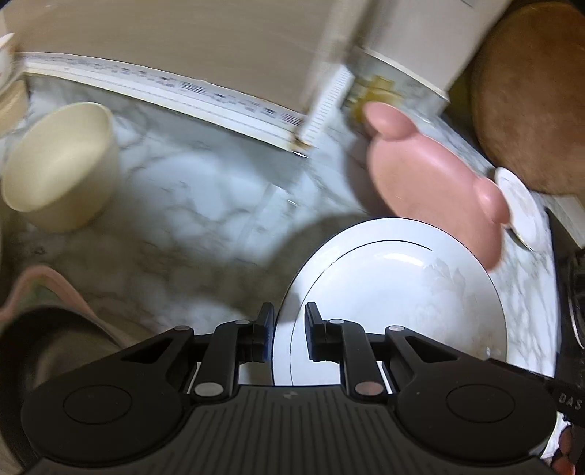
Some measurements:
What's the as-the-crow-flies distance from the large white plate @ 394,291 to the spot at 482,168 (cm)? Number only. 32.5
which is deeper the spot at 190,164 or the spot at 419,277 spot at 190,164
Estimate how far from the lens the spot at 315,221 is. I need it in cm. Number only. 23.5
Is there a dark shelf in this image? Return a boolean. false
